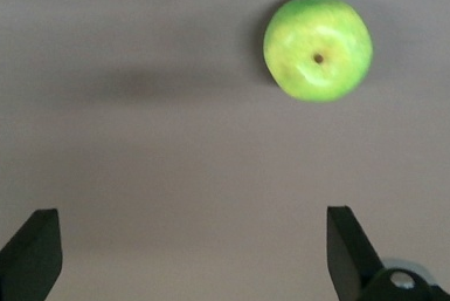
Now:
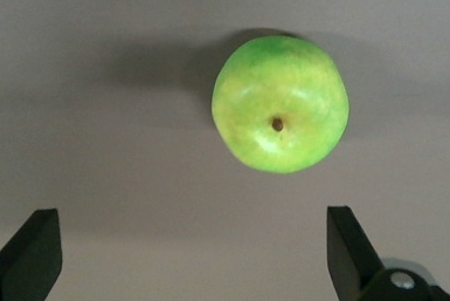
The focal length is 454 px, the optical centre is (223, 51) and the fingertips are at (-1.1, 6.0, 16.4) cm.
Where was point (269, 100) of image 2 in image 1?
[312, 38]
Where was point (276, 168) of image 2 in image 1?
[320, 95]
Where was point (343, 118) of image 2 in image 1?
[369, 51]
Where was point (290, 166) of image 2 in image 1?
[331, 92]
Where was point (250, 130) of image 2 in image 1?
[298, 65]
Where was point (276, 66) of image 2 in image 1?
[314, 11]
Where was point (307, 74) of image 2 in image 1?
[339, 16]
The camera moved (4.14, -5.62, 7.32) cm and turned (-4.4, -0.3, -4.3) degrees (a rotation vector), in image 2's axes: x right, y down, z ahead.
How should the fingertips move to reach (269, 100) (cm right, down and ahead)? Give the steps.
Match in image 1: (312, 38)
Lens distortion: small
With the camera's turn undone = (312, 38) rotated by (4.4, 0.3, 4.3) degrees = (317, 10)
Disparity in y = 10 - 100 = -90 px
Pixels from centre = 10 - 51 = -41 px
Depth = (focal length × move down - pixels from centre × move ahead) / disparity = (454 × (-5.62) - (-41) × 7.32) / (-90) = (-2551.48 - (-300.12)) / (-90) = -2251.36 / (-90) = 25.0 cm
Right of the camera = (x - centre x) × depth / focal length = (269 - 223) × 25.0 / 454 = 2.5 cm
Down from the camera = (y - centre y) × depth / focal length = (100 - 51) × 25.0 / 454 = 2.7 cm
From the fingertips = (right, down, depth) - fingertips = (2.5, 2.7, 25.0) - (-1.1, 6.0, 16.4) = (3.6, -3.3, 8.6) cm
Between the fingers? no
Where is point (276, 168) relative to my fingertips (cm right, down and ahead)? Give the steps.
Match in image 1: (320, 95)
Lens distortion: small
With the camera's turn undone = (320, 95) rotated by (4.4, 0.3, 4.3) degrees = (320, 67)
Disparity in y = 67 - 168 = -101 px
Pixels from centre = 67 - 51 = 16 px
Depth = (focal length × move down - pixels from centre × move ahead) / disparity = (454 × (-5.62) - 16 × 7.32) / (-101) = (-2551.48 - 117.12) / (-101) = -2668.6 / (-101) = 26.4 cm
Right of the camera = (x - centre x) × depth / focal length = (276 - 223) × 26.4 / 454 = 3.1 cm
Down from the camera = (y - centre y) × depth / focal length = (168 - 51) × 26.4 / 454 = 6.8 cm
From the fingertips = (right, down, depth) - fingertips = (3.1, 6.8, 26.4) - (-1.1, 6.0, 16.4) = (4.2, 0.8, 10.0) cm
Between the fingers? no
